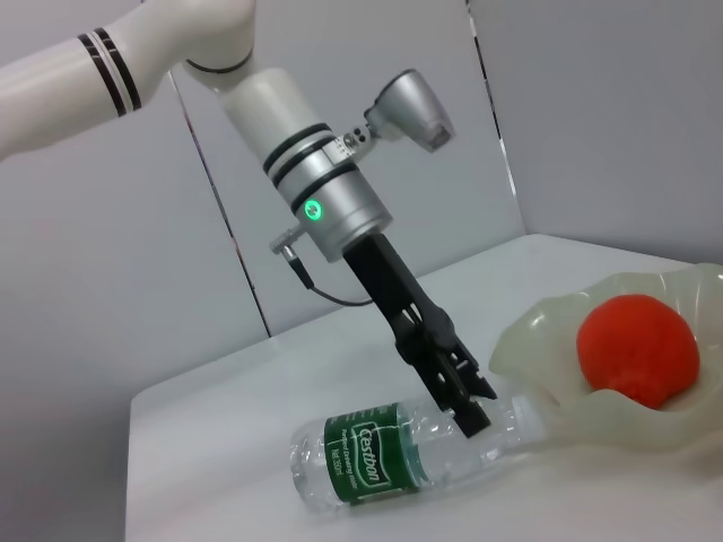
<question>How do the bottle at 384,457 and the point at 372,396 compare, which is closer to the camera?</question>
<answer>Pretty sure it's the bottle at 384,457.</answer>
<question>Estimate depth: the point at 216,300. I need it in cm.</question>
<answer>Close to 91.4cm.</answer>
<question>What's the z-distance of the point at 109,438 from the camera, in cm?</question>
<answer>Approximately 90.5cm.</answer>
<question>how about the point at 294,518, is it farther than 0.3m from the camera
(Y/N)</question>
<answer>Y.</answer>
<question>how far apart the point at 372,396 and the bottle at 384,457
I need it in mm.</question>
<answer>Just about 188mm.</answer>
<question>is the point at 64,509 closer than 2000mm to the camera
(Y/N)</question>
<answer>Y.</answer>
